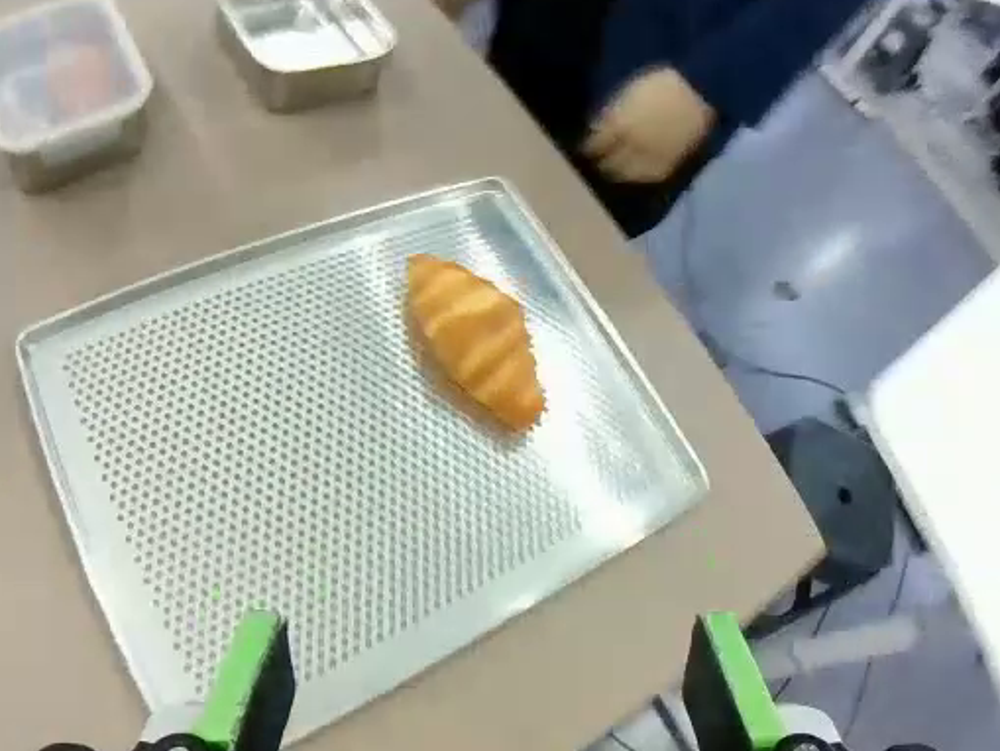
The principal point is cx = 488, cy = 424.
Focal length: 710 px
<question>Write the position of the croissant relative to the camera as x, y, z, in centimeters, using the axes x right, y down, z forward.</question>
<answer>(-1.1, -6.4, 46.3)</answer>
